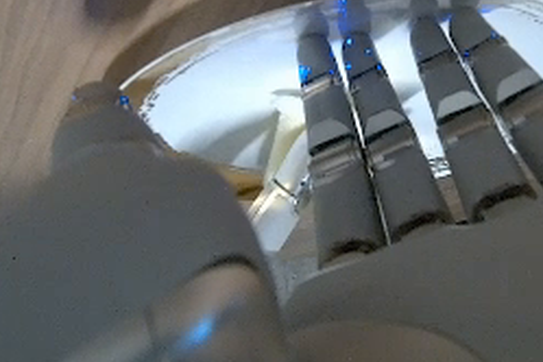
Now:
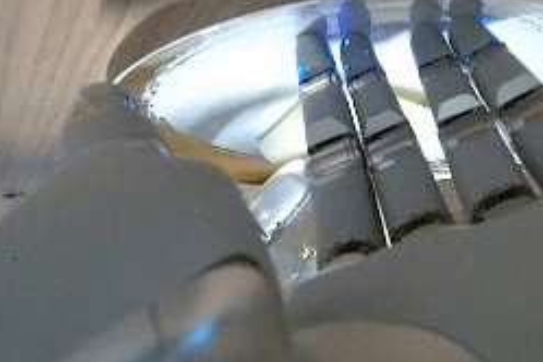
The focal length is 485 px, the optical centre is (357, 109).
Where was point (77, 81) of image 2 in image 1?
hidden
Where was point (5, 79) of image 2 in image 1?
[29, 128]
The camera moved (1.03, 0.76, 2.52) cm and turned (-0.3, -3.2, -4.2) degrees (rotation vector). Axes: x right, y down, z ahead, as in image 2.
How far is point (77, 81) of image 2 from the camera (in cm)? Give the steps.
Same point in image 1: hidden, so can't triangulate
Depth ≈ 20.3 cm
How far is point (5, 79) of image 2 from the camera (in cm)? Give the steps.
Same point in image 1: (29, 128)
Lens distortion: small
Corrected for the turn = (29, 128) rotated by (0.3, 3.2, 4.2) degrees = (67, 103)
Parallax in x = 67 - 5 = 62 px
Pixels from centre = 67 - 357 = -290 px
Depth = (focal length · move right - pixels from centre · move ahead) / parallax = (485 · 1.03 - (-290) · 2.52) / 62 = (499.55 - (-730.8)) / 62 = 1230.35 / 62 = 19.8 cm
